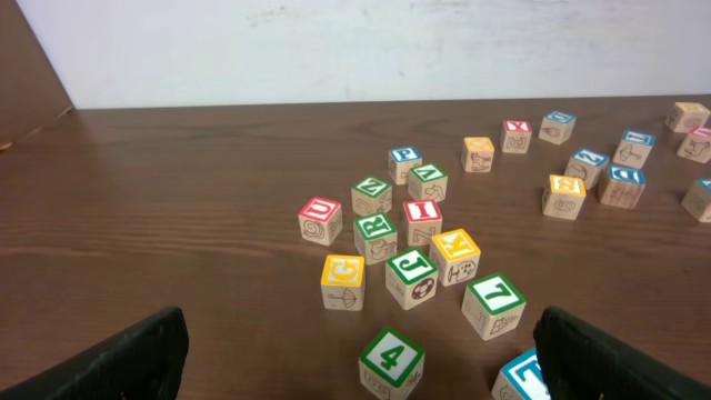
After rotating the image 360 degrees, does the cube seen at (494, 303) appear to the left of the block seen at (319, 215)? No
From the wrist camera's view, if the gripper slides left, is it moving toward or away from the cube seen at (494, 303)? Away from
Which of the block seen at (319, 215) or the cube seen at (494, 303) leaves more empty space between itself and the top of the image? The cube
